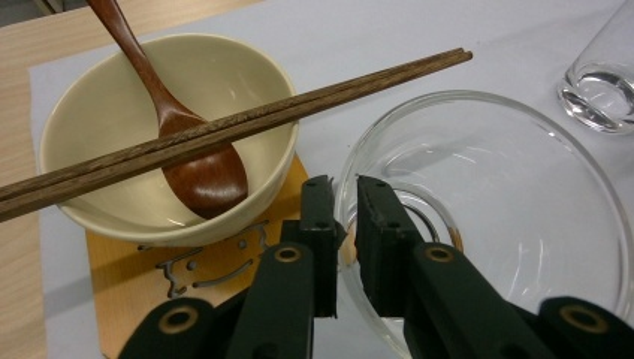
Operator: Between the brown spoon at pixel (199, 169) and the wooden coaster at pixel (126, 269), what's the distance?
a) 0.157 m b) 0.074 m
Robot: b)
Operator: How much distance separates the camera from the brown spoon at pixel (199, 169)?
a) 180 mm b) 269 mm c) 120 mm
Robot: a)
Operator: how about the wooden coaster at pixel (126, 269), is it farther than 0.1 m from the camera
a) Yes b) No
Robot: a)
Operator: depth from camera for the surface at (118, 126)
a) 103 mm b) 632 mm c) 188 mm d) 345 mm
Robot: c)
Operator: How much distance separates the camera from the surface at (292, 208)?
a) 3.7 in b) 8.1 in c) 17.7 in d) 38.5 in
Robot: b)
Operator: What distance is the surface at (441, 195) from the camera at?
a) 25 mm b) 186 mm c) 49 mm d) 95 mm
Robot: b)
